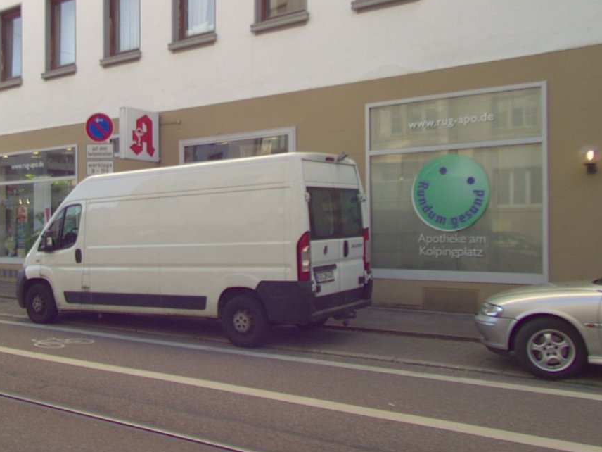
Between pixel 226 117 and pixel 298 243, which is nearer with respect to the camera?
pixel 298 243

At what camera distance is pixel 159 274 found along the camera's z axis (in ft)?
32.4

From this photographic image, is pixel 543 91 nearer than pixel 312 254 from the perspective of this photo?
No

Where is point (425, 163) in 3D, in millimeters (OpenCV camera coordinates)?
(1997, -1018, 12513)

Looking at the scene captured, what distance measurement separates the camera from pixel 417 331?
10.4 meters

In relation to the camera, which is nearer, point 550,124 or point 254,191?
point 254,191

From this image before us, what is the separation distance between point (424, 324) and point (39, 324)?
6.04 metres

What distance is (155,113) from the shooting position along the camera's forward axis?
1513 centimetres

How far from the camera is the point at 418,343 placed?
10030mm

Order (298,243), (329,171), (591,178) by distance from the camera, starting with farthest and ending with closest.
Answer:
(591,178) → (329,171) → (298,243)

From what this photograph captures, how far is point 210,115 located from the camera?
14477mm

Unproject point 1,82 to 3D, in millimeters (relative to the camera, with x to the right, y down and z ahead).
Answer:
(-8119, -3852, 18051)

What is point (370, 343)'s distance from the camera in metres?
9.90

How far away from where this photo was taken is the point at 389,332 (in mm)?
10565

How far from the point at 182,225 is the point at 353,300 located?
2531 millimetres

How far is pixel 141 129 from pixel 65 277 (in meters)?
4.61

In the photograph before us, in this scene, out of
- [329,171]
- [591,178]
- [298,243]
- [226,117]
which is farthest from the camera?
[226,117]

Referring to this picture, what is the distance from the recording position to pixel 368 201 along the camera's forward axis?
1051 cm

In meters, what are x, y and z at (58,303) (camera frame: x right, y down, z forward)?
(-3.89, 1.23, 10.86)

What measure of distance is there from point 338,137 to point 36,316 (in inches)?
242

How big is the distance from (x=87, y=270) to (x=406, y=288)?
536cm

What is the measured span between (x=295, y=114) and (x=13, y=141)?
8.48 meters

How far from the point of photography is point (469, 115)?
12.1 metres
